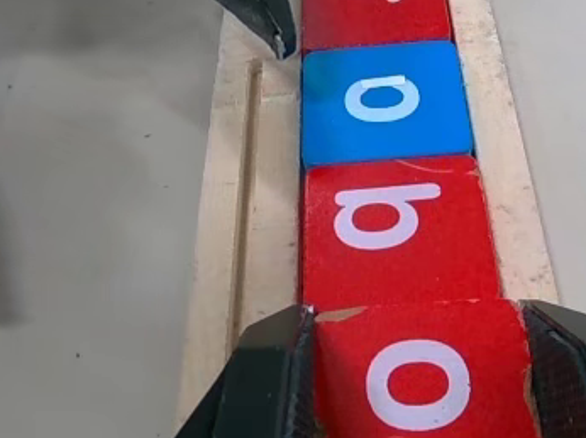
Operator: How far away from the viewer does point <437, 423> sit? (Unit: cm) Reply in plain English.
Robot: About 8.3 centimeters.
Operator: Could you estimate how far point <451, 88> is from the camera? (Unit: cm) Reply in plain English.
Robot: 12.7 centimeters from the camera.
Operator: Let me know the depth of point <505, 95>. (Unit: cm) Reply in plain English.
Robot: The camera is 13.3 centimeters from point <505, 95>.
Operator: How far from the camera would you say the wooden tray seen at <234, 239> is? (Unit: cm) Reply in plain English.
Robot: Somewhere near 12.2 centimeters.
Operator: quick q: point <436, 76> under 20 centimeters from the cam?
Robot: Yes
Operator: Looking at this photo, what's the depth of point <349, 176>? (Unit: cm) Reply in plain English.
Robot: 11.8 centimeters or so.
